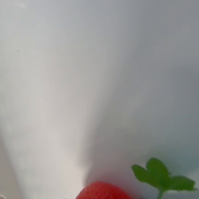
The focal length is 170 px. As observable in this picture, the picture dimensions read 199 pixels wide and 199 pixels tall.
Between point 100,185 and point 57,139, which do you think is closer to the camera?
point 100,185

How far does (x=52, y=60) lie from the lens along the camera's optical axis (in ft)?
0.360

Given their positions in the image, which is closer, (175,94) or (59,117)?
(175,94)

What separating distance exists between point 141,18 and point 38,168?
123mm

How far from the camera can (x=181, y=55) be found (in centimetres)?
7.6

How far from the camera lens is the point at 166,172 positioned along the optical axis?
0.281 feet

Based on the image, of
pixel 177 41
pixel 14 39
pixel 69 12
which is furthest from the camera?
pixel 14 39

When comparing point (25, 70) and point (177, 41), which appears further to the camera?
point (25, 70)

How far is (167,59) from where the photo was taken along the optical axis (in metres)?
0.079

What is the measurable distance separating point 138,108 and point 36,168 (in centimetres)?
9.8

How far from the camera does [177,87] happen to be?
0.256 ft

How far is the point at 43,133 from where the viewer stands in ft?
0.411

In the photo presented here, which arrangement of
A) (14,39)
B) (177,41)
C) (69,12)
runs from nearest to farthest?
(177,41)
(69,12)
(14,39)

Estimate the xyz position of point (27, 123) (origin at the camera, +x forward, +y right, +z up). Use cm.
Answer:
(13.1, -5.5, -1.7)

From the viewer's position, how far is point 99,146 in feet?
0.340

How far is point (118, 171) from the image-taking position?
10.0cm

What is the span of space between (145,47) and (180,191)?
0.070 metres

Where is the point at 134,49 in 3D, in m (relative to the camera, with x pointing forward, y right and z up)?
(0.086, 0.018, 0.023)

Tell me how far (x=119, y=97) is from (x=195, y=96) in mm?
37

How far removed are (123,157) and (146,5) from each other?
0.074 meters

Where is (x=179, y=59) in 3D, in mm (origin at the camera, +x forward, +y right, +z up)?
(76, 36, 16)

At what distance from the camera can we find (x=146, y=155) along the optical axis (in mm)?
90
